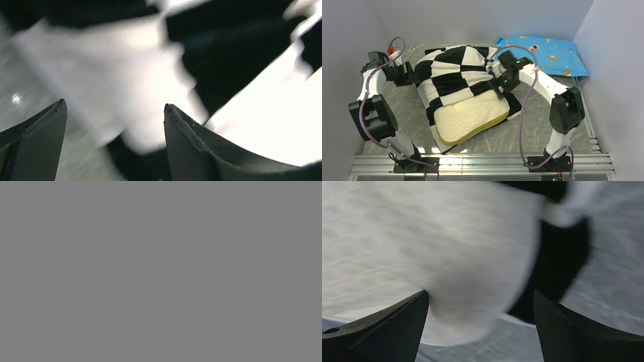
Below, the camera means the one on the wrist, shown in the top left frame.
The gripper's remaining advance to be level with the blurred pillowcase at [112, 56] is 11 cm.
